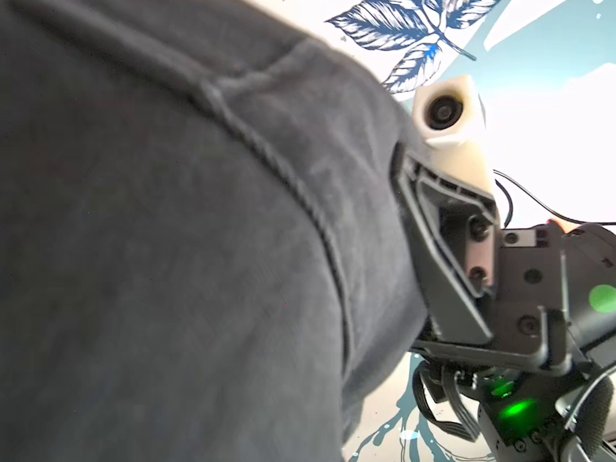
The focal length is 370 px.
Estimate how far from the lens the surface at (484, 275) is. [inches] 6 inches or so.
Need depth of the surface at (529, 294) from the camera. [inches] Somewhere near 6 inches.
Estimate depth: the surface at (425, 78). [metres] I'd say 0.42 metres.
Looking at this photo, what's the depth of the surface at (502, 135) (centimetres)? I'd say 44 centimetres.
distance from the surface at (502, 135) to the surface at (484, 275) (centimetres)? The distance is about 35 centimetres.
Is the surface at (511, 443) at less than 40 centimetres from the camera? yes
